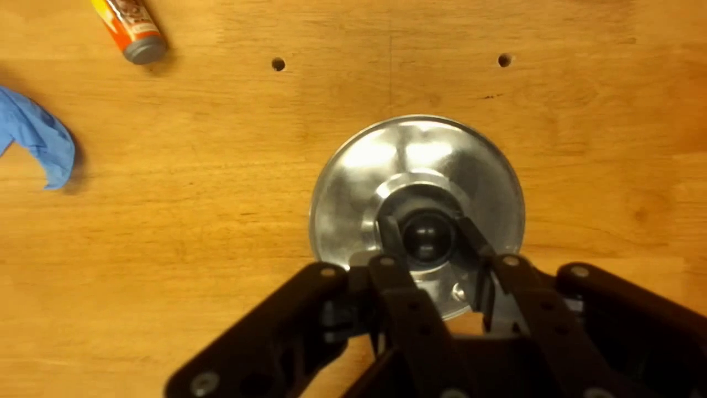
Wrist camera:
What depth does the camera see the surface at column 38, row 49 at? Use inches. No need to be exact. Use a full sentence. The camera is separated from the surface at column 38, row 49 by 12 in.
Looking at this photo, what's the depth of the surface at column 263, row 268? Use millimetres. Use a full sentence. The camera sees the surface at column 263, row 268 at a depth of 310 mm.
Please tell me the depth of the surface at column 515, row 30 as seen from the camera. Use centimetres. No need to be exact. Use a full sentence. The range from the camera to the surface at column 515, row 30 is 28 cm.
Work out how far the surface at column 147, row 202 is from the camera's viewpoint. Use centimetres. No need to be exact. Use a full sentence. The surface at column 147, row 202 has a depth from the camera of 31 cm.
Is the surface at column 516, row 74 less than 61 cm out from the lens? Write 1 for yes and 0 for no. 1
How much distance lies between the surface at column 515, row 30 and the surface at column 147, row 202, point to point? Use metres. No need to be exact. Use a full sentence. The distance from the surface at column 515, row 30 to the surface at column 147, row 202 is 0.29 m.
